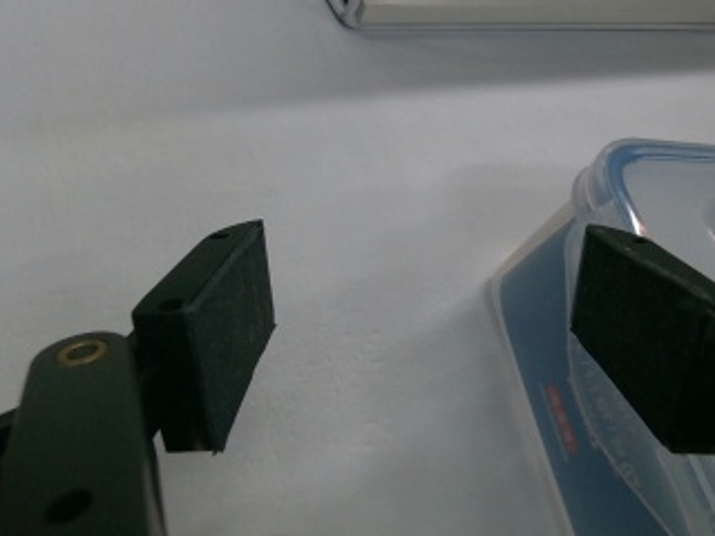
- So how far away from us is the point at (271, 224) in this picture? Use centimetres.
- 16 centimetres
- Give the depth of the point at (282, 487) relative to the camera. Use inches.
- 5 inches
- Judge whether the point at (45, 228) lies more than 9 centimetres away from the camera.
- yes
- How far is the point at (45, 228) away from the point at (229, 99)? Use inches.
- 3 inches
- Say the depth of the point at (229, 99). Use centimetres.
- 18 centimetres
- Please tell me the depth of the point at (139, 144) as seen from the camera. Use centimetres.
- 16 centimetres
